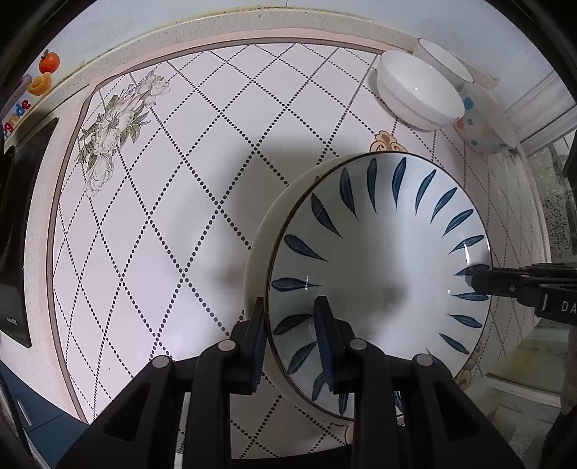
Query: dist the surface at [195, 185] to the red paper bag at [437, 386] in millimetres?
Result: Can't see any red paper bag
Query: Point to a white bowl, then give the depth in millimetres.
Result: [418, 90], 159 millimetres
